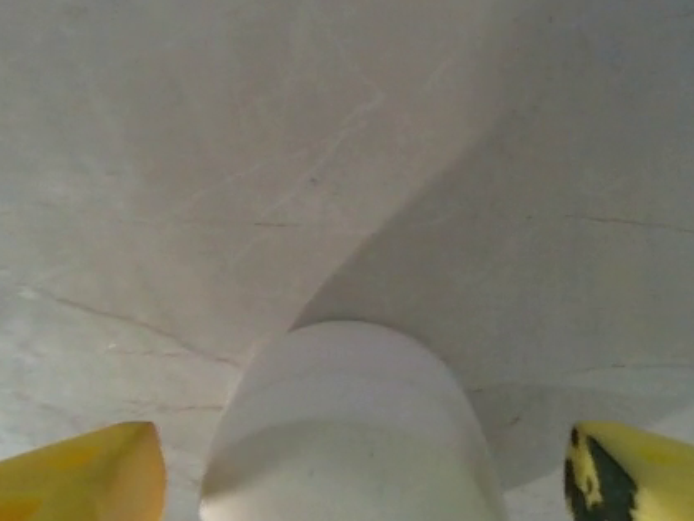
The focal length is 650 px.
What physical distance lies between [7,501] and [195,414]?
4.5 cm

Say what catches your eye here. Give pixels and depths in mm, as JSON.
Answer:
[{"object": "white case", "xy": [352, 506], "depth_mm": 90}]

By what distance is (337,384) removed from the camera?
92 millimetres

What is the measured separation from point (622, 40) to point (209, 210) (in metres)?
0.06

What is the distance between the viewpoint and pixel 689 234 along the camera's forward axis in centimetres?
9.1

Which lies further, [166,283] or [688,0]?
[166,283]

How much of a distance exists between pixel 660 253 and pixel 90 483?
0.264 ft

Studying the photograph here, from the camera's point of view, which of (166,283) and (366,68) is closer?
(366,68)

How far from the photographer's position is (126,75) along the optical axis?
0.08m

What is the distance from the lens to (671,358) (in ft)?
0.34

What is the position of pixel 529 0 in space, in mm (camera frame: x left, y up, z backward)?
(-22, 31, -75)

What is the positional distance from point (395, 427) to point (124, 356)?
0.160ft

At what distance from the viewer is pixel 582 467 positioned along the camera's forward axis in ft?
0.29

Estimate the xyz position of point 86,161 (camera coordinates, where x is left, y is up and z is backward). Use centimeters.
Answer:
(3.7, 1.4, -9.1)

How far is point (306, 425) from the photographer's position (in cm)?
8.9

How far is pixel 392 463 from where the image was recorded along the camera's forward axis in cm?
8.9

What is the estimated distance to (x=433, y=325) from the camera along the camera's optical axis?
0.10 meters
